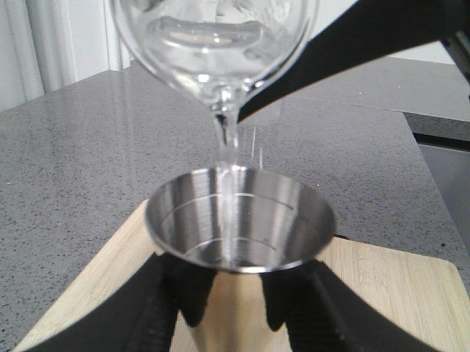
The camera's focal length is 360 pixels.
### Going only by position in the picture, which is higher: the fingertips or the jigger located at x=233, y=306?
the fingertips

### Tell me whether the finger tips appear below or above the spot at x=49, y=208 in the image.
below

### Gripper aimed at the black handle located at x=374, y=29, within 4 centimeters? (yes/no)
no

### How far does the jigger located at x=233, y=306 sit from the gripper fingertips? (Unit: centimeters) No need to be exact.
4 centimeters

